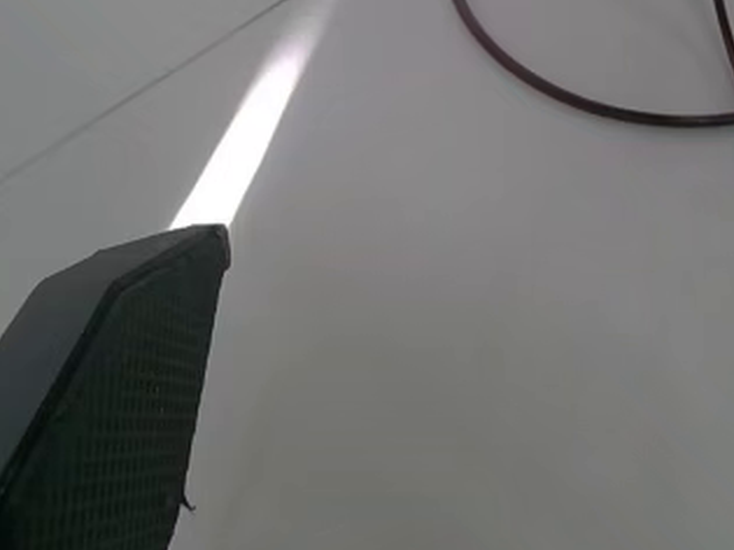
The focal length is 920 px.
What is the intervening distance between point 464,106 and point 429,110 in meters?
0.010

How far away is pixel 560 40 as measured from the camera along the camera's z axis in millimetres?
263

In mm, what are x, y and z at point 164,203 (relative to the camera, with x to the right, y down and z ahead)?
(-56, -20, 261)

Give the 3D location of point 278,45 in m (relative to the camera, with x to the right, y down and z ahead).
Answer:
(-0.027, -0.071, 0.282)

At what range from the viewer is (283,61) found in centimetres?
27.8

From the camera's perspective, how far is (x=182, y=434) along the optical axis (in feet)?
0.297

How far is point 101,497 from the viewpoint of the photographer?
73mm

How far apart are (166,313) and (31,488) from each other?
0.024 m

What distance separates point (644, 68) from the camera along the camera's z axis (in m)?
0.253

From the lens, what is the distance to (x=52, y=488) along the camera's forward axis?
0.066 m

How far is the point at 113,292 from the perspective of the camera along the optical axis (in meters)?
0.077

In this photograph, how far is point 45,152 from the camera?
276mm

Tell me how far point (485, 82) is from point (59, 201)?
0.125 metres

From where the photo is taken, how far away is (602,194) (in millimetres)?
236

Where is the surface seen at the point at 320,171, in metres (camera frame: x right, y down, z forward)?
(-0.013, -0.029, 0.257)
